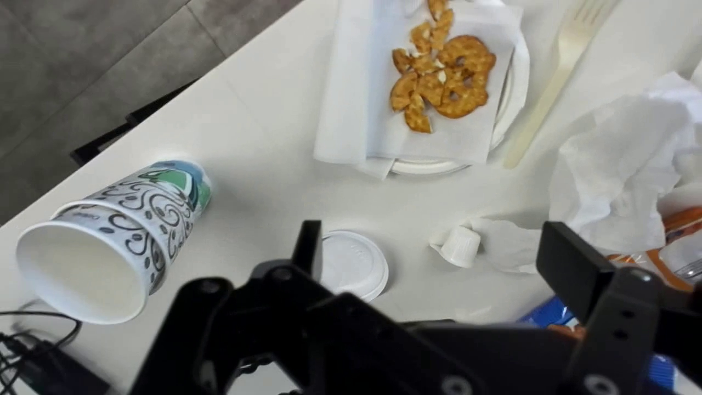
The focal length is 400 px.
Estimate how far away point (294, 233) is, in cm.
40.8
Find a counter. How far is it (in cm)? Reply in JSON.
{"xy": [264, 142], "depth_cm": 36.2}
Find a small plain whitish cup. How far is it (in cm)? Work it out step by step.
Location: (460, 245)
Edge pixels: (448, 262), (465, 226)
Size in the image = sqrt((465 - 448)**2 + (262 - 226)**2) = 40 px
Physical size ~ 3.7 cm
Depth = focal length * physical size / size in the image = 400 * 3.7 / 40 = 37.0 cm
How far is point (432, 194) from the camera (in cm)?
37.3
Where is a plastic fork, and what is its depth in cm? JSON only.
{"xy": [557, 77], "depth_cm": 31.1}
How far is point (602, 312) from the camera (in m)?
0.09
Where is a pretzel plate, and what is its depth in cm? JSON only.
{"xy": [510, 109], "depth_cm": 31.8}
